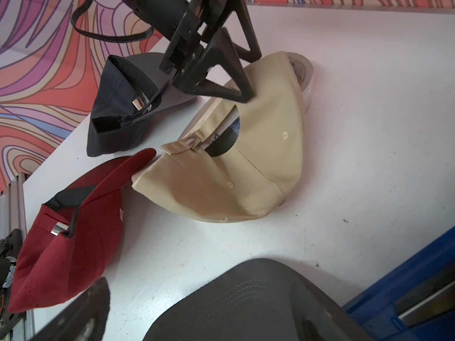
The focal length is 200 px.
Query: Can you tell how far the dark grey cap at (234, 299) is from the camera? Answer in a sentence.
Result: It's roughly 20.3 centimetres from the lens.
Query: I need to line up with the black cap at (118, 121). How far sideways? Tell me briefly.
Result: Around 15.7 centimetres left.
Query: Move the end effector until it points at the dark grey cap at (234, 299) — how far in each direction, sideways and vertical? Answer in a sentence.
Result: Correction is 3.3 centimetres right and 10.9 centimetres down.
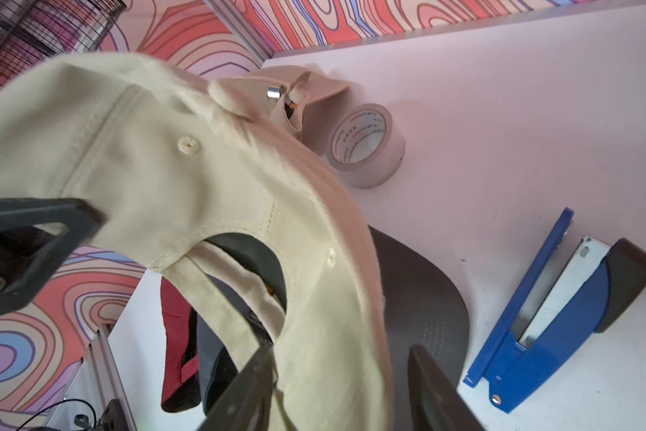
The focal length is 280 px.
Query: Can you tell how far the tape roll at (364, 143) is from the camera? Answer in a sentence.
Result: It's roughly 42.3 centimetres from the lens.
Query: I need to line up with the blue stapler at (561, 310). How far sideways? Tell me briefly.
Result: Around 16.1 centimetres right.
